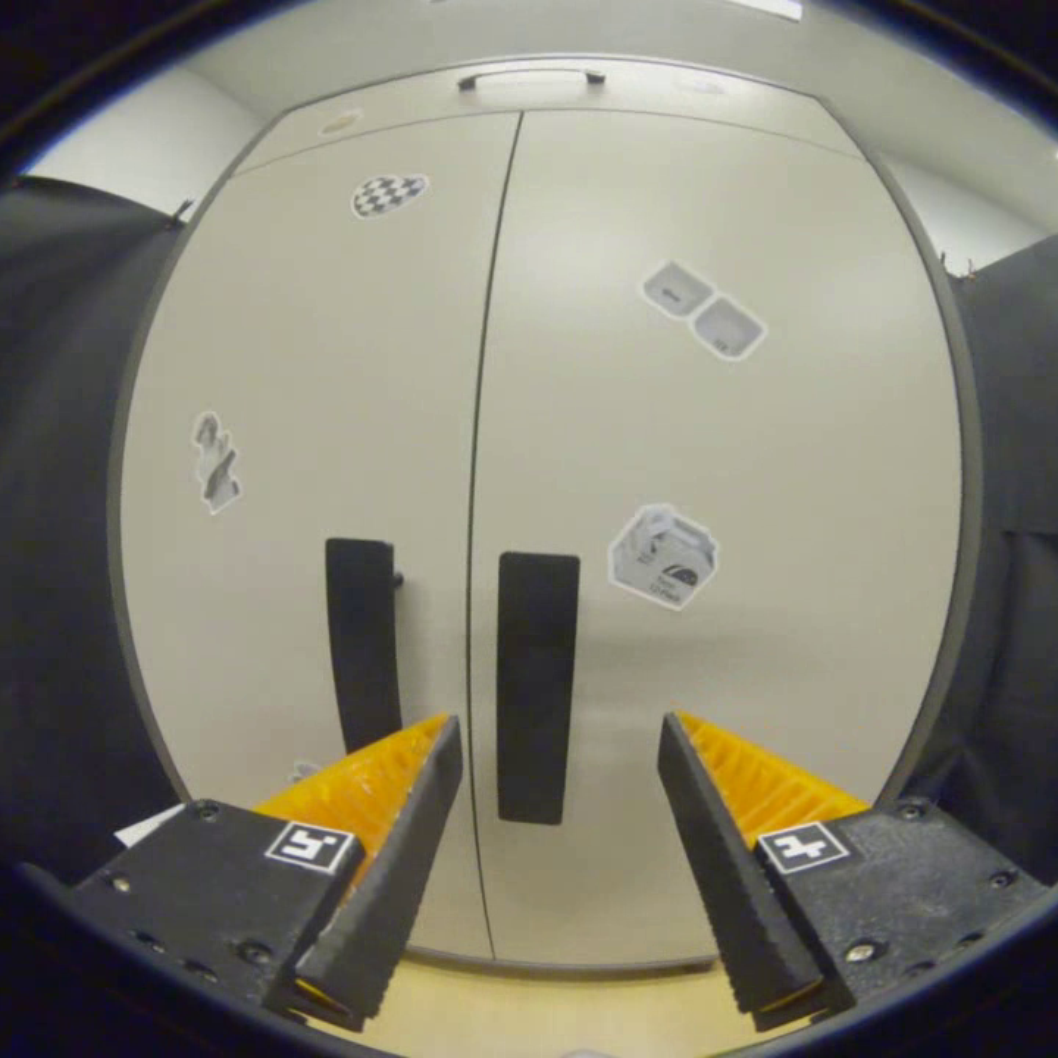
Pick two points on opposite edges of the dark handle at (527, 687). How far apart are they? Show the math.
Real size ≈ 3.1 cm
Edges: (497, 686), (572, 690)
Size in the image = √((572 - 497)² + (690 - 686)²) = 75 px
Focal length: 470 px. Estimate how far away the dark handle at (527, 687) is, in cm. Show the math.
Depth = focal length · real size / size in the image = 470 · 3.1 / 75 = 19.4 cm
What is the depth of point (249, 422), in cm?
20.9
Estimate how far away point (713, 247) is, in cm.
18.8
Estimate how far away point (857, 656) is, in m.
0.196
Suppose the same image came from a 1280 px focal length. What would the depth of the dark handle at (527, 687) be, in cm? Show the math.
Depth = focal length · real size / size in the image = 1280 · 3.1 / 75 = 52.9 cm
